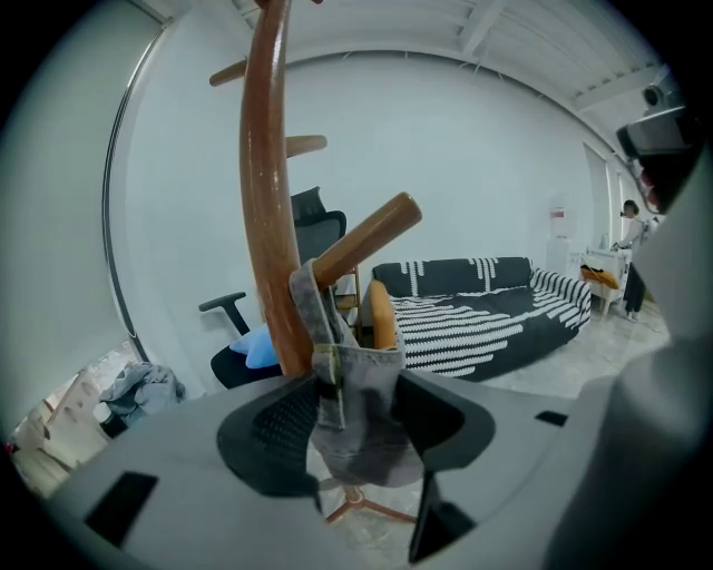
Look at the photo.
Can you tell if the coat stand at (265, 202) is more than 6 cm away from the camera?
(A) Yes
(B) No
A
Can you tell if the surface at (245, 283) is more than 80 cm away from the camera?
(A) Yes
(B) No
A
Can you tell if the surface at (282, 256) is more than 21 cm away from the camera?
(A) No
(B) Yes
A
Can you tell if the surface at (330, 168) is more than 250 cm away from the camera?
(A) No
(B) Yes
A
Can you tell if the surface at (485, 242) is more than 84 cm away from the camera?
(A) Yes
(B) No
A
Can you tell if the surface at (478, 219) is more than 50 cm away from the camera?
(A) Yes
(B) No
A
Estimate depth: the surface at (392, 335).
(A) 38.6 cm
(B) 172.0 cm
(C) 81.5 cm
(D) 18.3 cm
C
